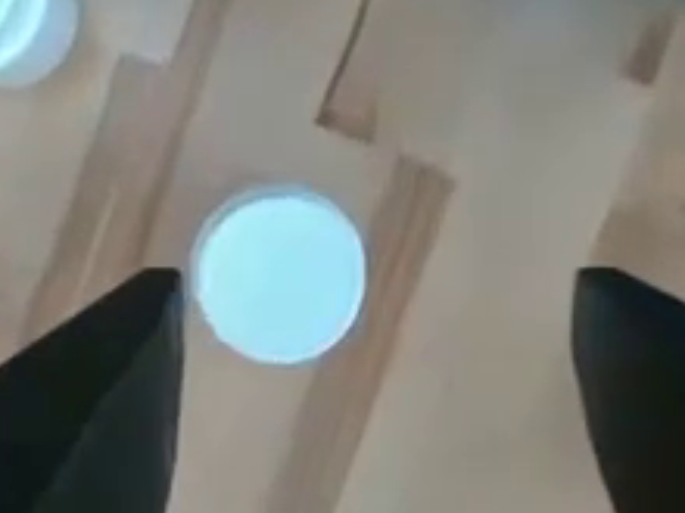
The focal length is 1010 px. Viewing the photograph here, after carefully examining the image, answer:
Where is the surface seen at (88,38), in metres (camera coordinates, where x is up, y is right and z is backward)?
(0.060, -0.070, -0.273)

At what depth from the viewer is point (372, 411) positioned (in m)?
0.291

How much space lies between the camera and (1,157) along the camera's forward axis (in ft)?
0.897

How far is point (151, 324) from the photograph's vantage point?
89 millimetres

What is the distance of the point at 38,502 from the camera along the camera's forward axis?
62 mm

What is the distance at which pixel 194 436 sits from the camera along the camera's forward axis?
11.29 inches

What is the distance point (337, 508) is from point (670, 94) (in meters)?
0.152

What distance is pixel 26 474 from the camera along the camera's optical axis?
0.064 m

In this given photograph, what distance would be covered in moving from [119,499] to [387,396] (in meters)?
0.213

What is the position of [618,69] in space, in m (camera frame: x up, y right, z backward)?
(0.054, 0.079, -0.290)

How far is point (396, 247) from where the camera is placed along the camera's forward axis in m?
0.288

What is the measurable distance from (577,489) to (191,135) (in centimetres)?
14.9

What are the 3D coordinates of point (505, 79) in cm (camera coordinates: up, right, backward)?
(5.1, 4.6, -28.6)

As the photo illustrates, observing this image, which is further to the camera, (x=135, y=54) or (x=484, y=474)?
(x=484, y=474)

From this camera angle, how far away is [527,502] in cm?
29.9

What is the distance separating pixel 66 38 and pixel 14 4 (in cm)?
5.6

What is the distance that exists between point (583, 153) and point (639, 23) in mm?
41

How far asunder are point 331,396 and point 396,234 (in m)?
0.049

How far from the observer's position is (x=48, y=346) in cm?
8.4
